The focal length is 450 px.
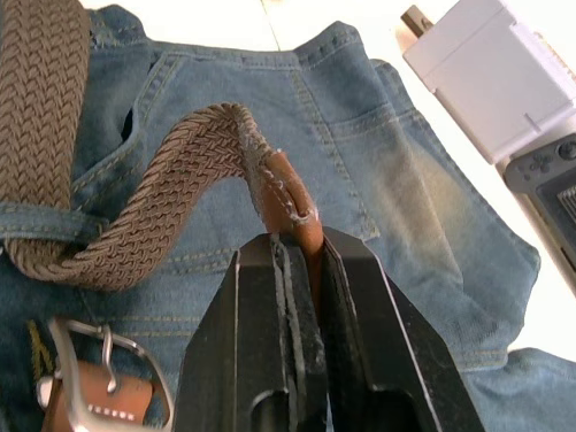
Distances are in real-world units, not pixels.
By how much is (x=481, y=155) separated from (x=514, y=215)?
0.08 meters

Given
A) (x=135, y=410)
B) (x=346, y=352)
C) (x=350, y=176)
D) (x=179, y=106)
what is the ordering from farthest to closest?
(x=350, y=176)
(x=179, y=106)
(x=135, y=410)
(x=346, y=352)

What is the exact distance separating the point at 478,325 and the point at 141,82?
0.26m

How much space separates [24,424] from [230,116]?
4.17 inches

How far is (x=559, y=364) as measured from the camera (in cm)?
36.3

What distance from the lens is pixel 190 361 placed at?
6.4 cm

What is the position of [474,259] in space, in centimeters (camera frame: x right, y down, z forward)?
(14.8, 3.4, 36.7)

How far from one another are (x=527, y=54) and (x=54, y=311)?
524mm

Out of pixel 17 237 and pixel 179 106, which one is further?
pixel 179 106

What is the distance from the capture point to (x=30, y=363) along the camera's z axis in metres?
0.14

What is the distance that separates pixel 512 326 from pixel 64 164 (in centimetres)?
30.0

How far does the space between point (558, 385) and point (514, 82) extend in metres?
0.33

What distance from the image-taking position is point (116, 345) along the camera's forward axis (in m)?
0.15

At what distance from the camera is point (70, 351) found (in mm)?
128

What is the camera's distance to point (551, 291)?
46.9cm

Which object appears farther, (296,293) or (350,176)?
(350,176)

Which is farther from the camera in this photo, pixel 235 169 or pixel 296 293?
pixel 235 169

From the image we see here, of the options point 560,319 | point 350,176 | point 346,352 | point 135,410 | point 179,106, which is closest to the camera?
point 346,352

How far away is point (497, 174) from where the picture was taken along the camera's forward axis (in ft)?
1.81

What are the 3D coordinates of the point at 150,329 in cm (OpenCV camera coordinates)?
(-5.4, 4.4, 17.5)

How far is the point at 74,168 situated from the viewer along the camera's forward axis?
0.18m

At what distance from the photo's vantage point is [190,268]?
20.3cm

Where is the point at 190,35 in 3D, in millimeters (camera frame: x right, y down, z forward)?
(-70, -129, 317)
